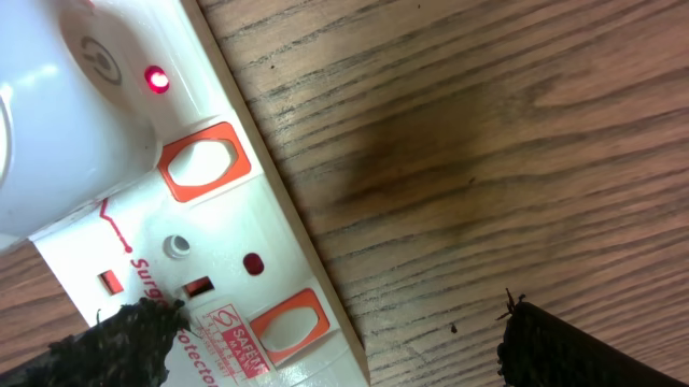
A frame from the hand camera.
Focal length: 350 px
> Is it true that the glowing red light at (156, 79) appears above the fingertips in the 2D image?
yes
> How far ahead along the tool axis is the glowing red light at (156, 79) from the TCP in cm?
roughly 1.9 cm
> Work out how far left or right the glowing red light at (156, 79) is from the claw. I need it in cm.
4.6 cm to the left
